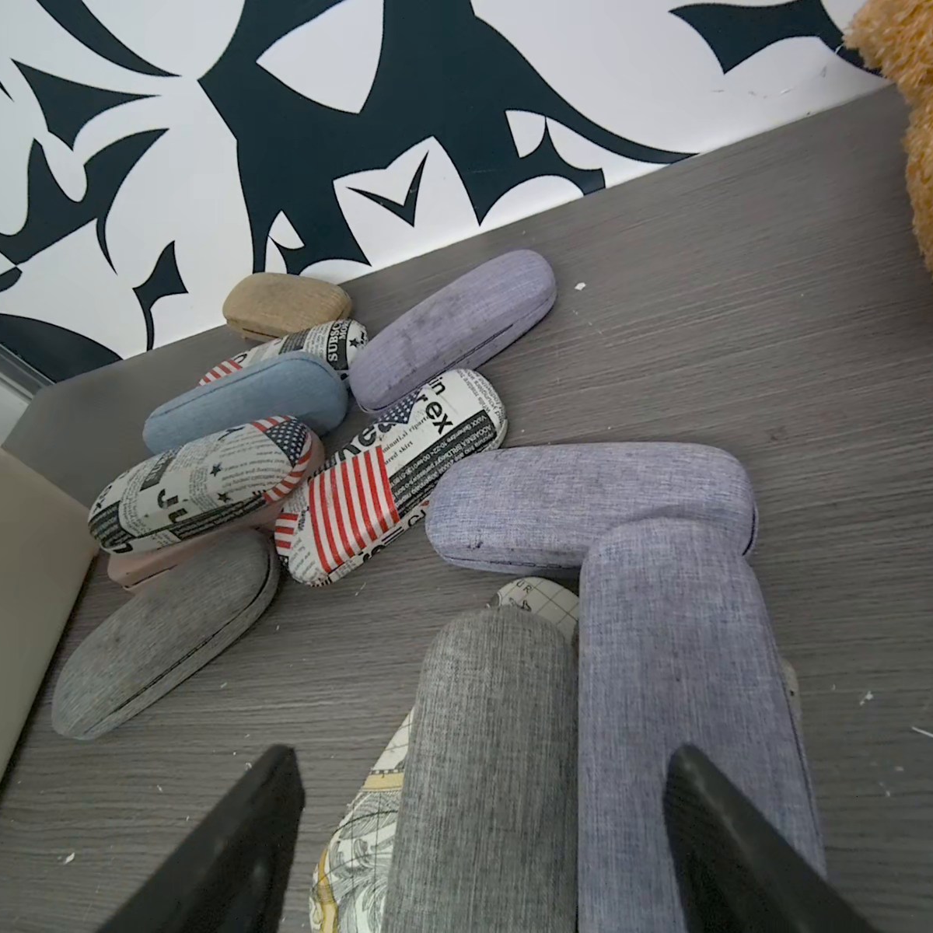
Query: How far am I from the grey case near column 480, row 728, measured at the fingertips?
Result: 7.7 cm
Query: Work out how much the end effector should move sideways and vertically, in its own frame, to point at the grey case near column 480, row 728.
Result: left: 0.4 cm, then down: 5.6 cm
